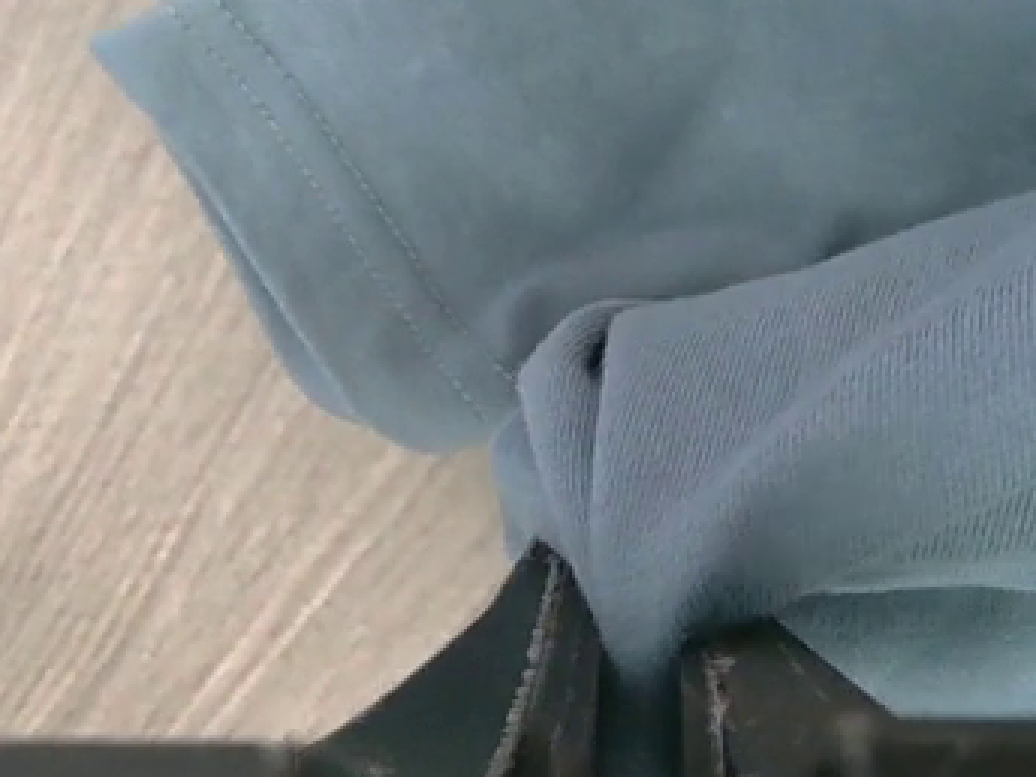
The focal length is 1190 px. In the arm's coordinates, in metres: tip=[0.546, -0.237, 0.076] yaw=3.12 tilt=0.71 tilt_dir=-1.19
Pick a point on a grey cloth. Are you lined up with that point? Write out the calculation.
Grey cloth: at (974, 152)
Going straight down, the gripper lands at: (720, 451)
Error right in the image ≈ 0.036 m
Error up in the image ≈ 0.047 m
Image right, in the arm's axes = (cos(yaw), sin(yaw)) = (cos(3.12), sin(3.12)) = (-1.000, 0.022)
Image up, in the arm's axes = (-sin(yaw), cos(yaw)) = (-0.022, -1.000)
Move = error right · image right + error up · image up = 0.036 · (-1.000, 0.022) + 0.047 · (-0.022, -1.000) = (-0.037, -0.046) m
Goal = tip + move = (0.546, -0.237) + (-0.037, -0.046) = (0.509, -0.283) m
Distance to move = √((-0.037)² + (-0.046)²) = 0.059 m
Lined up (within 0.02 m)? 0.059 ≥ 0.02, so no
